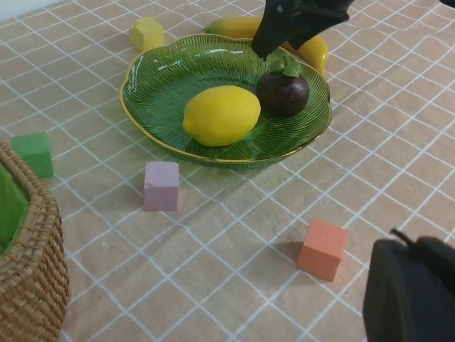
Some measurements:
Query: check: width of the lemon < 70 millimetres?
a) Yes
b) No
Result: b
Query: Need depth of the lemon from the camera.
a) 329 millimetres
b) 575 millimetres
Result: b
